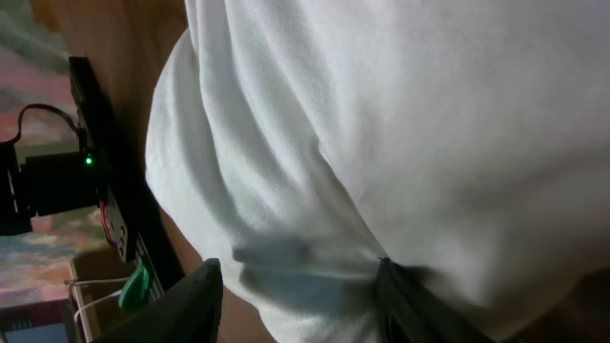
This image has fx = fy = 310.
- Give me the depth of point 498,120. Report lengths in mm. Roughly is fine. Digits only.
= 72
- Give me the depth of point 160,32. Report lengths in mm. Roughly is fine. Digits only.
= 221
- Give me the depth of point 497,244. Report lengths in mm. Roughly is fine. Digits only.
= 76
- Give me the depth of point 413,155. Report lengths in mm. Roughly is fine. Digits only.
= 84
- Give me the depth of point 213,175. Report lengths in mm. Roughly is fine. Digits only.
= 118
